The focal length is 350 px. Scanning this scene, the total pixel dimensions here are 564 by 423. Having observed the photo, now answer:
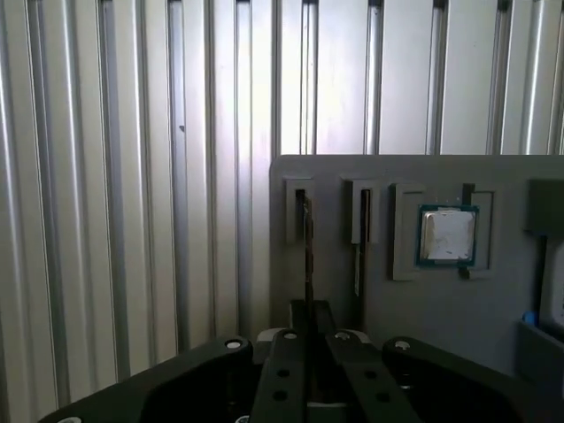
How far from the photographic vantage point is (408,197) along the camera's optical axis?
0.667 ft

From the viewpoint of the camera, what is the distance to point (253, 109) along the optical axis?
0.693 feet

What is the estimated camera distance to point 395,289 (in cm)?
21.6

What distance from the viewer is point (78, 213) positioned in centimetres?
21.6

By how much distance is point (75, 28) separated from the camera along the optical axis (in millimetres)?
203

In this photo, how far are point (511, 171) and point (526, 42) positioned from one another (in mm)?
79

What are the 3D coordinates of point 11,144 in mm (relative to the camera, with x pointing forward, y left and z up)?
(210, 163, 40)

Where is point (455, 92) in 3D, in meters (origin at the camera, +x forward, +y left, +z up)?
(0.214, -0.107, 0.073)

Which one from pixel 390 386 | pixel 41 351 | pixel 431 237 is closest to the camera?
pixel 390 386

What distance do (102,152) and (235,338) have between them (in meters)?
0.158

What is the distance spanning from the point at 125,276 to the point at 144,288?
0.015 metres

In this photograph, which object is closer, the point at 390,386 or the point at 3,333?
the point at 390,386

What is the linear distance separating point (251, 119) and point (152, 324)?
145 mm

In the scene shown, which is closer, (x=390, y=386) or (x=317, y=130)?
(x=390, y=386)

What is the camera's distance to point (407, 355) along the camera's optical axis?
0.102 m

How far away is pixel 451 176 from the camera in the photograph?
0.685ft

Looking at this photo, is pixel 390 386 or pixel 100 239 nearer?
pixel 390 386

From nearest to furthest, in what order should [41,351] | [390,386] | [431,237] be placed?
[390,386] → [431,237] → [41,351]

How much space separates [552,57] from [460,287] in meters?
0.152

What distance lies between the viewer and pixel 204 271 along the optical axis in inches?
8.73

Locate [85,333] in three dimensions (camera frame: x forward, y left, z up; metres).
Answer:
(0.224, 0.127, -0.079)

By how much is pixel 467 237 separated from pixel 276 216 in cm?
11.3

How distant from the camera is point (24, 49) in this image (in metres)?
0.204
